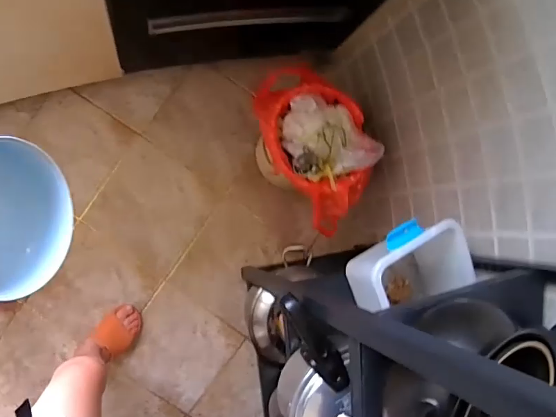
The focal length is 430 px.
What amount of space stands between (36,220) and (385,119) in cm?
91.4

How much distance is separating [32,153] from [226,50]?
36.98 inches

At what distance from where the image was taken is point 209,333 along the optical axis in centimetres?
119.5

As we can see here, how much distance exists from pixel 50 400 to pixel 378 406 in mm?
500

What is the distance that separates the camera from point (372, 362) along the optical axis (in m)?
0.517

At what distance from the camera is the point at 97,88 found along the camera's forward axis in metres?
1.154

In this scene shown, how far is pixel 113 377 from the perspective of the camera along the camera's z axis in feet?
3.653

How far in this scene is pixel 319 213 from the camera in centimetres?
102.4

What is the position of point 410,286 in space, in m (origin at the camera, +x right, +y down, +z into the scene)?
(0.305, 0.164, 0.928)

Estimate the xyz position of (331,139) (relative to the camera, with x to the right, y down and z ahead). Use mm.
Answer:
(126, -157, 971)

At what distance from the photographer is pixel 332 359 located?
700mm

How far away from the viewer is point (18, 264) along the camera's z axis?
14.82 inches

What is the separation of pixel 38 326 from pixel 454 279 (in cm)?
106.7

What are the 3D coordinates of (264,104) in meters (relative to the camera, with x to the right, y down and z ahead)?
(-0.024, -0.249, 1.015)

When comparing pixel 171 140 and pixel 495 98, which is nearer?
pixel 495 98

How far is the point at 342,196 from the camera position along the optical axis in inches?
40.00

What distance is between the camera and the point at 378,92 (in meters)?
1.085

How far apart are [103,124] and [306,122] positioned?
1.921 feet

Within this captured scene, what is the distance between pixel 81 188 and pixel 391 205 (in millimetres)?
857
